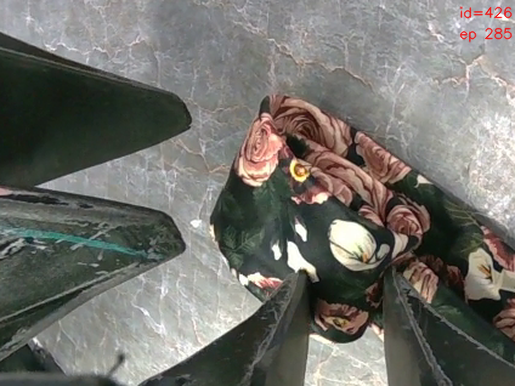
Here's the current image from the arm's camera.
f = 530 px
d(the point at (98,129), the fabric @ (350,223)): 10.5cm
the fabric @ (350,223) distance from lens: 13.2cm
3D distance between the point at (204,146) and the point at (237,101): 2.7cm
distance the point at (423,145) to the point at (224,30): 9.7cm
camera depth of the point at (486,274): 13.6cm
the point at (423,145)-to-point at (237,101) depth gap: 5.5cm
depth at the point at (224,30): 21.1cm
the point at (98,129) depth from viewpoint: 19.6cm
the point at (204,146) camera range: 22.6cm
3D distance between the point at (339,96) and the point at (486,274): 7.6cm
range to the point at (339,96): 17.5cm
